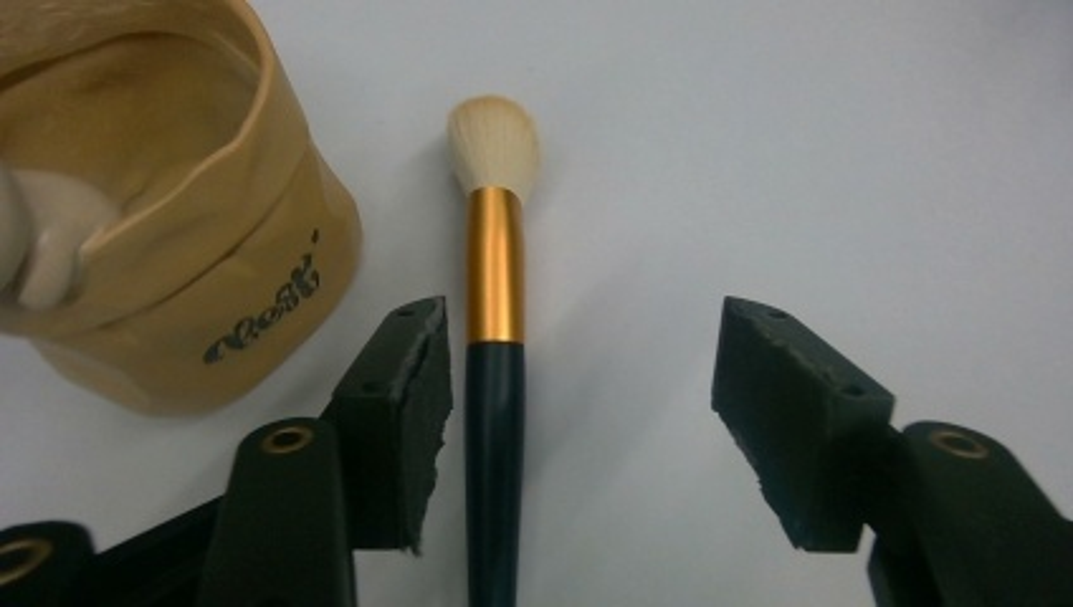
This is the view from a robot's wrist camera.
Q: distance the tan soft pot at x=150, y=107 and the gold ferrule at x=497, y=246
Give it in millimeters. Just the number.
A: 98
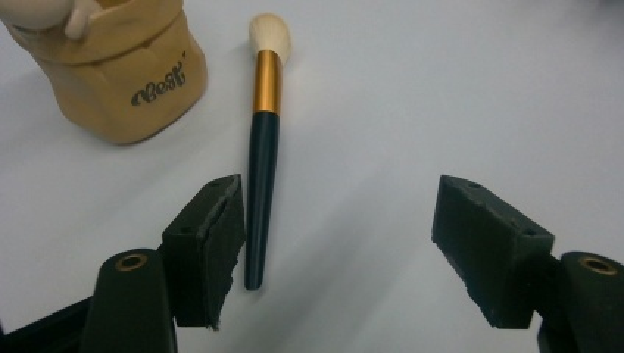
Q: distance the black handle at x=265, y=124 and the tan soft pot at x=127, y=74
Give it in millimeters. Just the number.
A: 73
